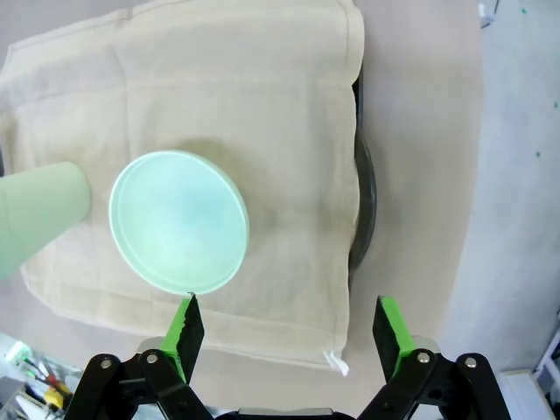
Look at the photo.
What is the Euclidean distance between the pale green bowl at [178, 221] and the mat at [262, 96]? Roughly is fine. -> 12 cm.
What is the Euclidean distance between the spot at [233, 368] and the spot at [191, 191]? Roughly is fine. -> 22 cm.
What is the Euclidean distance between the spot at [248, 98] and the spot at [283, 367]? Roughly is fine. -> 28 cm.
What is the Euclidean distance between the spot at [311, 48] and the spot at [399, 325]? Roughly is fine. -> 19 cm.
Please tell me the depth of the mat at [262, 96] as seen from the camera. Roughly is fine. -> 23 cm.
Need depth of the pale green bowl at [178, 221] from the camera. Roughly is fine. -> 26 cm.
